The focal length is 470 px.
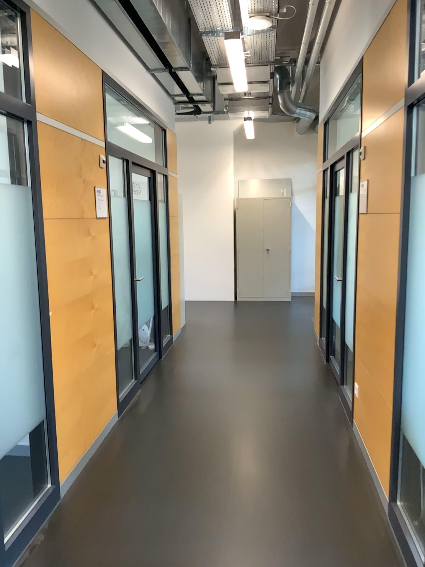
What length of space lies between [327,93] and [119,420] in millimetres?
3639

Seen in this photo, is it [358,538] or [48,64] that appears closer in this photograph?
[358,538]

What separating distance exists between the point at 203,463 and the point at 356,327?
137 centimetres

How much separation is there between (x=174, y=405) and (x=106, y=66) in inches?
108

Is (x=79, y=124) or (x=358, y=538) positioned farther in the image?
(x=79, y=124)

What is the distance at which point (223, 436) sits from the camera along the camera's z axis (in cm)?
336

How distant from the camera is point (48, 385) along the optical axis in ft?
8.30

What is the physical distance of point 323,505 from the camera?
2551mm

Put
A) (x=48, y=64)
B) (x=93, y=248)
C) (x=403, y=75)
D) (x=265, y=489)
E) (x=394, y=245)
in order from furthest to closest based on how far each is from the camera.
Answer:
(x=93, y=248)
(x=265, y=489)
(x=48, y=64)
(x=394, y=245)
(x=403, y=75)

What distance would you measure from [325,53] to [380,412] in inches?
139

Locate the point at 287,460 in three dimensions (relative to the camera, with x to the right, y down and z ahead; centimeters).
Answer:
(49, 117, 301)

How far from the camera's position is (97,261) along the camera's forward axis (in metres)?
3.27

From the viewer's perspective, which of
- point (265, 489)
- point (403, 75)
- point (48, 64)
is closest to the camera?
point (403, 75)

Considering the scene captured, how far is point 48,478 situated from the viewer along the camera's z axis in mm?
2580

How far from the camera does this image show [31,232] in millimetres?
2346

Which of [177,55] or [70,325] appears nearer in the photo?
[70,325]

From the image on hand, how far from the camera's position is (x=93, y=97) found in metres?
3.19

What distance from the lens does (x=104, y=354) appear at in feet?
11.0

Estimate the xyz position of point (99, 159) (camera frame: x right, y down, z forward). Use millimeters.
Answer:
(-780, -820, 3281)

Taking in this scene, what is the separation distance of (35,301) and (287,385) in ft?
8.71

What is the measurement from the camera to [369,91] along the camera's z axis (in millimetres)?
2859

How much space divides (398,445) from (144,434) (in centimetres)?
179

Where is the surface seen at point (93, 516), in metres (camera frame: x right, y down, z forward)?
(-0.63, 1.26, 2.49)
